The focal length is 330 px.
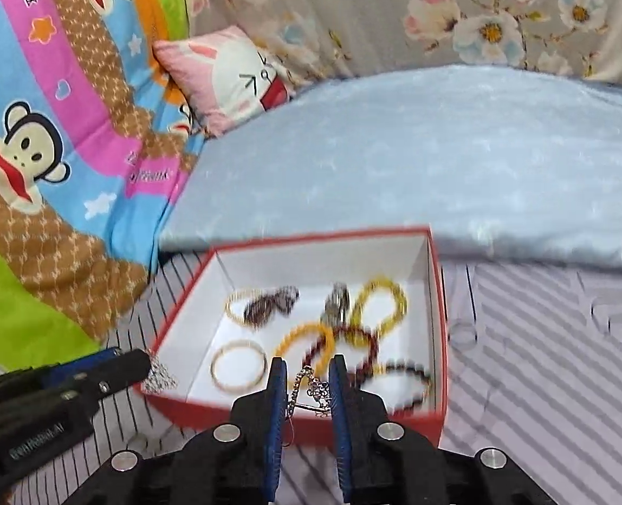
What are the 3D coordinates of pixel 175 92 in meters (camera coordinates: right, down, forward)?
(-0.373, -0.459, 0.814)

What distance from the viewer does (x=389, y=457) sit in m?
0.065

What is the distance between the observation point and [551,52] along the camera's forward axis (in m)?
0.669

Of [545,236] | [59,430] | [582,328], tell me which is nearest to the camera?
[59,430]

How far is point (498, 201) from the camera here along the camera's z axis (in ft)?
1.131

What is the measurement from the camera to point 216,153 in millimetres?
728

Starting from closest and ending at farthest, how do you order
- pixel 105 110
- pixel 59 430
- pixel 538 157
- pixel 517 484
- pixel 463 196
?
pixel 517 484 < pixel 59 430 < pixel 463 196 < pixel 538 157 < pixel 105 110

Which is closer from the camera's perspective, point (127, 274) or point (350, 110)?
point (127, 274)

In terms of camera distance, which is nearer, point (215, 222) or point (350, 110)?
point (215, 222)

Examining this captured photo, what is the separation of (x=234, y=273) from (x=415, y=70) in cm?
89.0

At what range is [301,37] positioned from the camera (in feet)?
3.005

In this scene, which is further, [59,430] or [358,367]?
[358,367]

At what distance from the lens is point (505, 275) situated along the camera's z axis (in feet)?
0.978

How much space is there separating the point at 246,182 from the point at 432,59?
2.455 ft

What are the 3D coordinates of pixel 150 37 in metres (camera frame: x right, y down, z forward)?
(-0.421, -0.591, 0.692)

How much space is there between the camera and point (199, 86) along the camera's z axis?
2.633 feet

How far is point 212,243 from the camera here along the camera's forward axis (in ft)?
1.453

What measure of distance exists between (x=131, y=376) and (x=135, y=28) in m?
0.844

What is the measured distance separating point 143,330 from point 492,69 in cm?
106.9

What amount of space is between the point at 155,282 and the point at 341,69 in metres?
0.887

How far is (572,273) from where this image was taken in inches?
10.72

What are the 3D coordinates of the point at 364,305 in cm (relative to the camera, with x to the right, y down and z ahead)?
(5.2, 5.0, 31.8)

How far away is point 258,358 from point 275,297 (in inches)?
2.81
